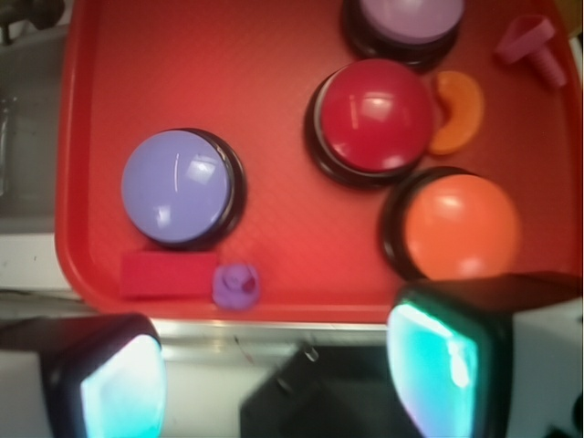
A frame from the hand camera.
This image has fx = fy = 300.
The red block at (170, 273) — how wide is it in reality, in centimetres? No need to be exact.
3cm

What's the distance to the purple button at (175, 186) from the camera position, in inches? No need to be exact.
7in

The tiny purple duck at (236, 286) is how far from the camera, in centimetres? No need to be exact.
19cm

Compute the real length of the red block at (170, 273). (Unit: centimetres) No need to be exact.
6cm

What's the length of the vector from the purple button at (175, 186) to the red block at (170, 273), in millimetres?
57mm

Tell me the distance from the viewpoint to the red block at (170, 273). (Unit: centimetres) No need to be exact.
19cm

